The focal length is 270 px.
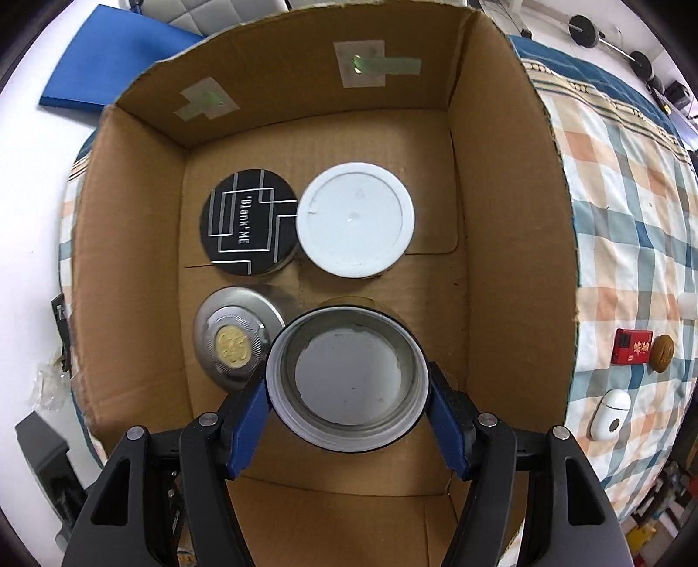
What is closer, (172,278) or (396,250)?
(396,250)

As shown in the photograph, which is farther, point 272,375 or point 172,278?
point 172,278

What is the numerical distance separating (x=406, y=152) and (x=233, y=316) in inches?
6.53

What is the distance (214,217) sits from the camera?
0.548ft

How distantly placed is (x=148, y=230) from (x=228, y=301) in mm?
114

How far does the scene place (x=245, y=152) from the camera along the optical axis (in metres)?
0.20

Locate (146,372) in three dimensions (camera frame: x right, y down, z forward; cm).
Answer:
(-16.2, 6.2, 16.7)

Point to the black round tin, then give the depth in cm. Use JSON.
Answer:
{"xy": [249, 221], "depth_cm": 16.6}

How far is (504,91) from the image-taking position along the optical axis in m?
0.08

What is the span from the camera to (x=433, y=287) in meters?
0.18

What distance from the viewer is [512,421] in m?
0.10

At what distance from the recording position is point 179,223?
21.2 centimetres

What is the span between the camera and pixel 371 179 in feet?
0.47

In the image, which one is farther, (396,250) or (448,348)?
(448,348)

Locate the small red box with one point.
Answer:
[632,346]

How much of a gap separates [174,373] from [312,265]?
0.527 ft

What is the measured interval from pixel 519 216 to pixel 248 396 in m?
0.14

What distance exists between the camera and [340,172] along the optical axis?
5.70 inches

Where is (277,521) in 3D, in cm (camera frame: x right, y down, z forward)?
(-5.7, 18.6, 15.7)
